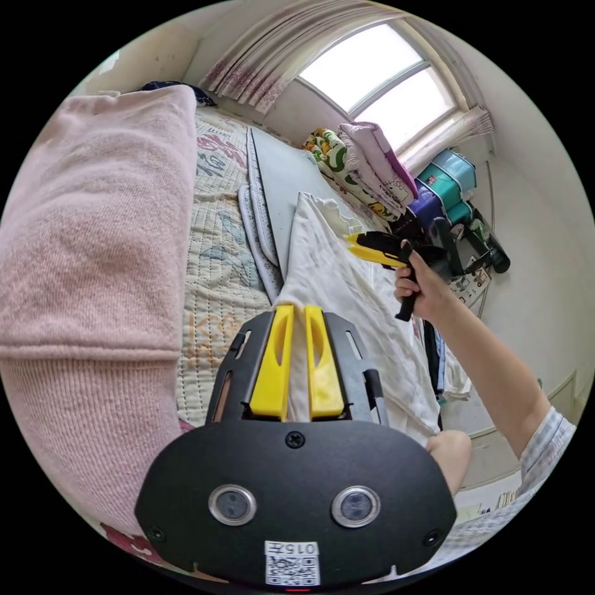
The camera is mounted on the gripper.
Q1. Tell me: the point at x=238, y=318 or the point at x=377, y=191, which is nearer the camera? Format: JSON
A1. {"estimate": "point at x=238, y=318"}

Q2. For this image, determine the depth of the point at x=361, y=273. [cm] Format: JSON
A2. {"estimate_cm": 49.1}

Q3. Check if the point at x=208, y=230 is closer to camera than the point at x=401, y=227. Format: JSON
A3. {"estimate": true}

Q4. From the camera, how far is the point at x=424, y=398? [cm] Format: JSON
A4. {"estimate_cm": 44.3}

